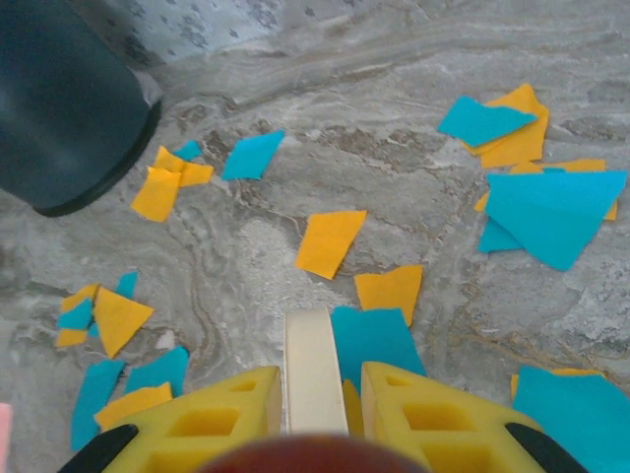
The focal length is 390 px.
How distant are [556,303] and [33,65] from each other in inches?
19.91

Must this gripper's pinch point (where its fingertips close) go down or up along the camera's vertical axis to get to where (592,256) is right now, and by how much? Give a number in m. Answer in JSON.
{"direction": "up", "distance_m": 0.023}

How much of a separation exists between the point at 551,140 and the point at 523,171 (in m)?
0.035

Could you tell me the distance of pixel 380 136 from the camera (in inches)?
13.58

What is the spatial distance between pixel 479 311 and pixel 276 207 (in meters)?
0.194

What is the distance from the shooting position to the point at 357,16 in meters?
0.451

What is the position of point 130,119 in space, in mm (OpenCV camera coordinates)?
(-233, -147, 479)

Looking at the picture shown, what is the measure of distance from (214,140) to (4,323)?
0.317 metres

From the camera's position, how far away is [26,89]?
1.269 feet

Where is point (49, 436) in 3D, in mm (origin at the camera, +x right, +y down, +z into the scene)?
(-229, 171, 328)

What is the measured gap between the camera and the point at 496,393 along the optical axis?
21.5 centimetres

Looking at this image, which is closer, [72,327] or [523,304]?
[523,304]

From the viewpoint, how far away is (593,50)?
0.299m

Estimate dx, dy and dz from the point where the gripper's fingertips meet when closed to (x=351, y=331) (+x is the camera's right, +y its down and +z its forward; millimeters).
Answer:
(24, 30, 173)

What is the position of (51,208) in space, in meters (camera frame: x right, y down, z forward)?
(-0.341, -0.037, 0.490)

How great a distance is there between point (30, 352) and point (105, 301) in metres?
0.103

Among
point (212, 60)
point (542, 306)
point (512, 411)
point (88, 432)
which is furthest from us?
point (212, 60)

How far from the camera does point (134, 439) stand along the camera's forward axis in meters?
0.061

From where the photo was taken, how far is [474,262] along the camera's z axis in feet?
0.841

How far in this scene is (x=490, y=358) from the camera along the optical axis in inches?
8.88

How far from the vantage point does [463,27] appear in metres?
0.371

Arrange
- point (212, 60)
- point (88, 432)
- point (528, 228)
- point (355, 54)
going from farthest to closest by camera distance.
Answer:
1. point (212, 60)
2. point (355, 54)
3. point (88, 432)
4. point (528, 228)

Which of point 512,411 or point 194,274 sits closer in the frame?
point 512,411

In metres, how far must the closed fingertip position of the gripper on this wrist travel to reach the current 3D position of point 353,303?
0.186

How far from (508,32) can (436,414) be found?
380 millimetres

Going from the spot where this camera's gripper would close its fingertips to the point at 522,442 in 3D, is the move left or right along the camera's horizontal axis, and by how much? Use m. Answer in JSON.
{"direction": "right", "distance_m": 0.030}

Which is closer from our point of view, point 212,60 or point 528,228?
point 528,228
